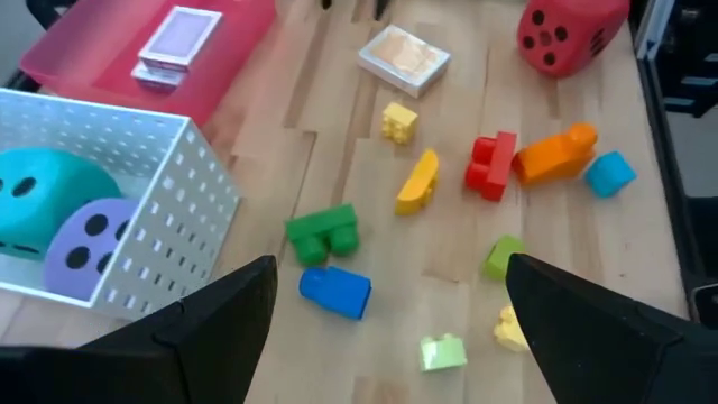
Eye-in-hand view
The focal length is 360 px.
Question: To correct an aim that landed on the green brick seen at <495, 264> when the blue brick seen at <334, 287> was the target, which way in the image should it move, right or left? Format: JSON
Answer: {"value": "left"}

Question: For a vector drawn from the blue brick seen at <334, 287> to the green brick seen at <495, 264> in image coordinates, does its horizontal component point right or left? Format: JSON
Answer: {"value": "right"}

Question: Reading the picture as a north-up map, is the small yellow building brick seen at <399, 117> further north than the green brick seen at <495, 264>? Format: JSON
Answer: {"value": "yes"}

